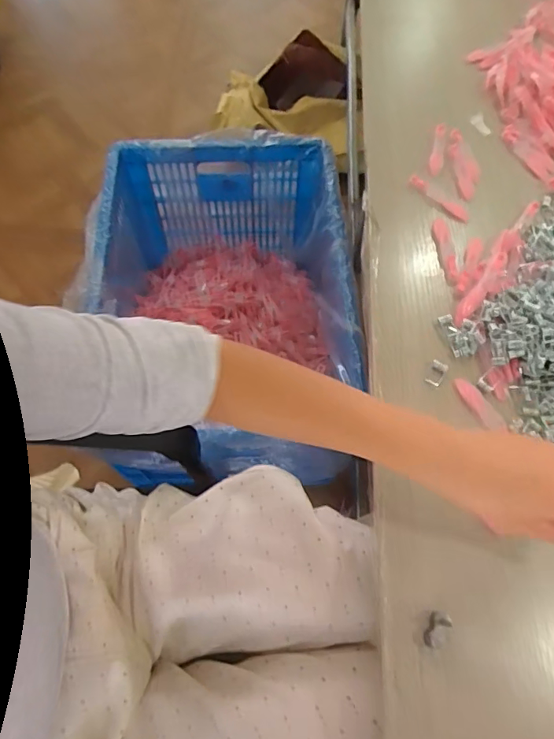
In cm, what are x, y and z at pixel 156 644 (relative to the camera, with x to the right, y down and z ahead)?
(-12.0, 27.3, 48.4)

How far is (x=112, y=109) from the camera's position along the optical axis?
1.663 metres

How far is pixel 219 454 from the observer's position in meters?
0.798

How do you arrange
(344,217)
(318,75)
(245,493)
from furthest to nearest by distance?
(318,75), (344,217), (245,493)

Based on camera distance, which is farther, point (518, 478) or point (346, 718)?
point (346, 718)

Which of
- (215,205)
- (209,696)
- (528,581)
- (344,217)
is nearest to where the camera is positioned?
(528,581)

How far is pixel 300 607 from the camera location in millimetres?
407

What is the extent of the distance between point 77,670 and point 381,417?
33.0 cm

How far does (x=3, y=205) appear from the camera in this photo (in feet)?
5.582

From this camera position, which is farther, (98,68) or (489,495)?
(98,68)

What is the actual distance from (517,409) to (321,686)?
0.913 feet

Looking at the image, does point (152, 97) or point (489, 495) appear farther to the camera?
point (152, 97)

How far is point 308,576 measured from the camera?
40.6cm

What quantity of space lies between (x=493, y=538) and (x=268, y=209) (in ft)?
3.444

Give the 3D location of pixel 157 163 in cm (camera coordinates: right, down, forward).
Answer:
(-27.0, -46.6, 110.4)

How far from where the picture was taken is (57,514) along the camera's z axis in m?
0.503

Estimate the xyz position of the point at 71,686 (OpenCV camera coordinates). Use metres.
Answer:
(-0.169, 0.261, 0.401)

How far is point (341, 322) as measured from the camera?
884mm

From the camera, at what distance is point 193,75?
1612 millimetres

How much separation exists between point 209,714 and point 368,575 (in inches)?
7.03

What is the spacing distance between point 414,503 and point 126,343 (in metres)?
0.249

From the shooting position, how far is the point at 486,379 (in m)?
0.431

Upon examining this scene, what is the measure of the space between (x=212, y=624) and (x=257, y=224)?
1.040 metres
